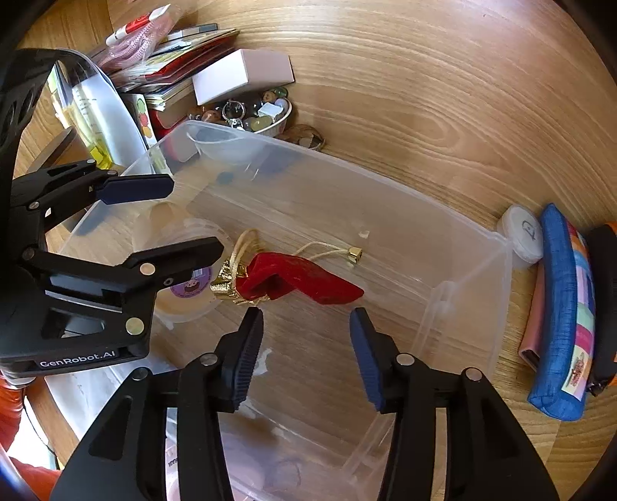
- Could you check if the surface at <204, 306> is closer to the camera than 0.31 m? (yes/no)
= Yes
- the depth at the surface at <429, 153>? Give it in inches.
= 8.0
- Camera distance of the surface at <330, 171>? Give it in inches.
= 5.3
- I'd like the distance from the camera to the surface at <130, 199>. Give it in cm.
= 12.7
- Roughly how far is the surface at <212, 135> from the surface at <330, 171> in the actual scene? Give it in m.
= 0.107
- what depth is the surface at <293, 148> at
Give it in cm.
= 13.5
